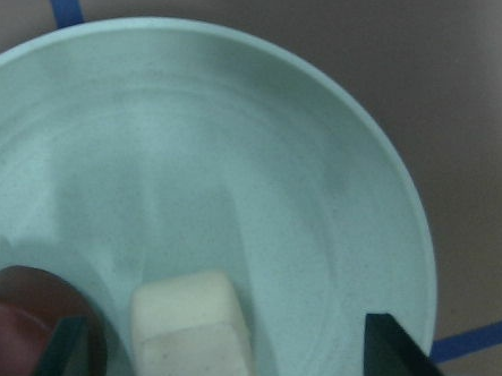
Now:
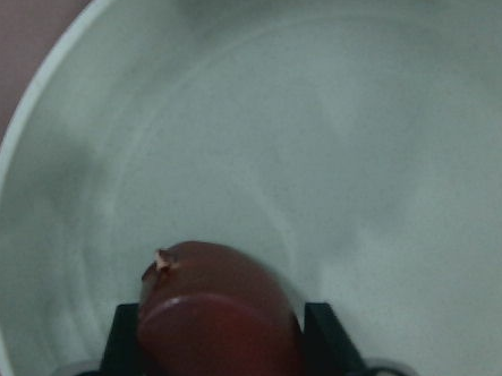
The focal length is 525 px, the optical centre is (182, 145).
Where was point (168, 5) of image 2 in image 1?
[48, 75]
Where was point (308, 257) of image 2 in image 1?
[128, 296]
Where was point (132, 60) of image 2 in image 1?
[14, 110]
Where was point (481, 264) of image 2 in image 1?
[265, 330]
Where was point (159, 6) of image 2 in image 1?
[41, 75]
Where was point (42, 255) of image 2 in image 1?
out of view
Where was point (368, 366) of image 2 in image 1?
on the gripper
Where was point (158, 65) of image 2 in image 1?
[35, 117]
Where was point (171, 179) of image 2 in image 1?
[29, 209]
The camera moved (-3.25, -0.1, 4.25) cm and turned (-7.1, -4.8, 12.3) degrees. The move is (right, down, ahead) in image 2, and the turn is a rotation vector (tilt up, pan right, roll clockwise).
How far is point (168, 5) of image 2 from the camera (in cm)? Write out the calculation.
Match in image 1: (48, 75)
Lens distortion: small
Corrected for the turn = (48, 75) rotated by (7.1, 4.8, -12.3) degrees = (73, 36)
Disparity in x = 73 - 168 = -95 px
Pixels from centre = 73 - 182 = -109 px
Depth = (focal length * move right - pixels from centre * move ahead) / disparity = (525 * (-3.25) - (-109) * 4.25) / (-95) = (-1706.25 - (-463.25)) / (-95) = -1243 / (-95) = 13.1 cm
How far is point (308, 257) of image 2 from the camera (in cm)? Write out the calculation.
Match in image 1: (128, 296)
Lens distortion: small
Corrected for the turn = (128, 296) rotated by (7.1, 4.8, -12.3) degrees = (198, 231)
Disparity in x = 198 - 308 = -110 px
Pixels from centre = 198 - 182 = 16 px
Depth = (focal length * move right - pixels from centre * move ahead) / disparity = (525 * (-3.25) - 16 * 4.25) / (-110) = (-1706.25 - 68) / (-110) = -1774.25 / (-110) = 16.1 cm
